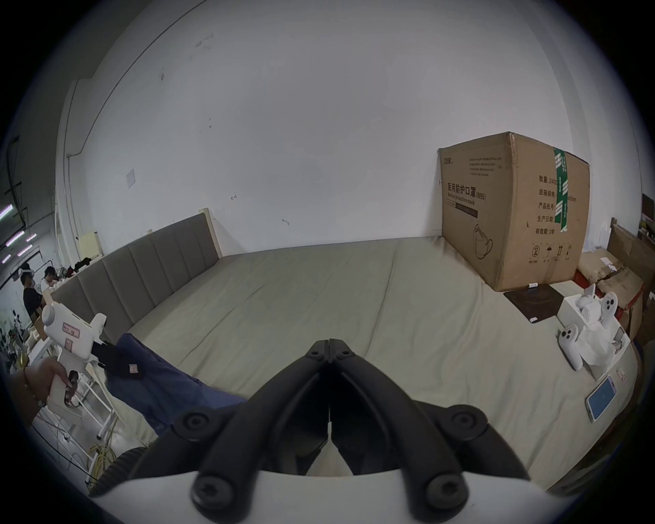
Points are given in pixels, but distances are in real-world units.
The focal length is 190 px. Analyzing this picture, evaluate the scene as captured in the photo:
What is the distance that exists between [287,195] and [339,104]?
24.07 inches

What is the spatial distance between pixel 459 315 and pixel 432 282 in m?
0.18

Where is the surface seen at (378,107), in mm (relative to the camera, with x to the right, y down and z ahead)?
(272, -818, 791)

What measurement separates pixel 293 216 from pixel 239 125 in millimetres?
700

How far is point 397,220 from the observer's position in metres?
1.04

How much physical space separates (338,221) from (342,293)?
1.890 feet

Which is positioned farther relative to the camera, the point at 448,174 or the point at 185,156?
the point at 185,156

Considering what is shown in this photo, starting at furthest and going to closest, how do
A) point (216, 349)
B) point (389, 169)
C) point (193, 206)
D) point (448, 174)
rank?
1. point (193, 206)
2. point (389, 169)
3. point (448, 174)
4. point (216, 349)

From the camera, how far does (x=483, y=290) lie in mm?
491

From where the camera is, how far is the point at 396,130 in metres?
0.83

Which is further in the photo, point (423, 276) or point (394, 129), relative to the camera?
point (394, 129)

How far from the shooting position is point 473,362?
29.6cm

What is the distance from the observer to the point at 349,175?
0.98 metres

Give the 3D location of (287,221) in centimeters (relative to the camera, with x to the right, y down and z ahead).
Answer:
(-24.7, -25.0, 115.1)

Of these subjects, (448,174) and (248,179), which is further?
(248,179)

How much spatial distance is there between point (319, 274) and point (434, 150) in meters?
0.90

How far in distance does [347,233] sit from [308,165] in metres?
0.45

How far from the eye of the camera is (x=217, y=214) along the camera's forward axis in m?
1.21

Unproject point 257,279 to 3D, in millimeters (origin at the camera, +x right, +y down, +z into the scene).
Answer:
(-318, 78, 844)

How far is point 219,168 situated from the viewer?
1.07 metres

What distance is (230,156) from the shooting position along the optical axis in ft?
3.35

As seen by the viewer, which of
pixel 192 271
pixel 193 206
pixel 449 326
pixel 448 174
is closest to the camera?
pixel 449 326

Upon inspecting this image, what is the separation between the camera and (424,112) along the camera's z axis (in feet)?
2.45
